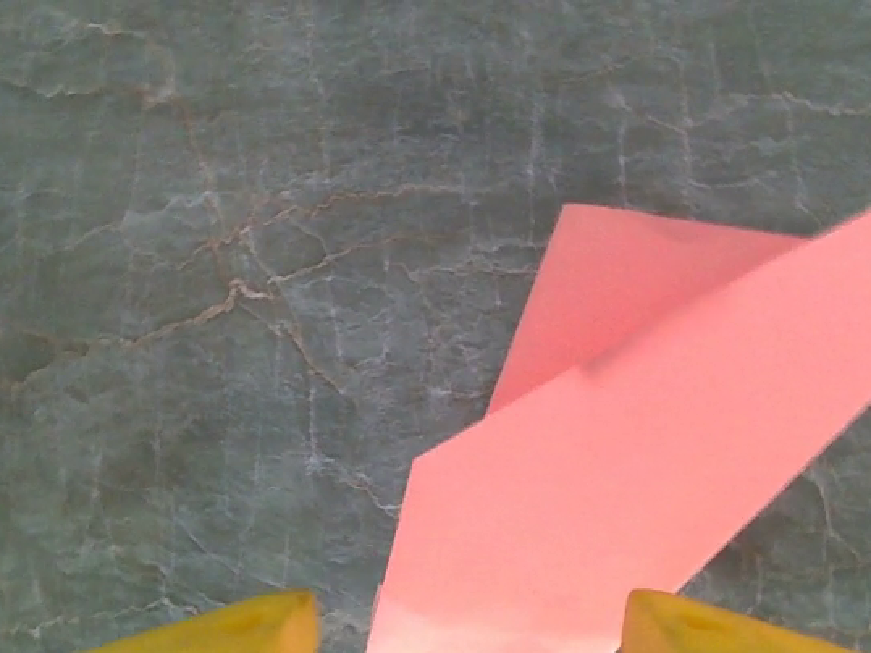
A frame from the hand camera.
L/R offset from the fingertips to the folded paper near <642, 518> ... right by 35 millimetres
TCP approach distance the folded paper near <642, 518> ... 37 millimetres
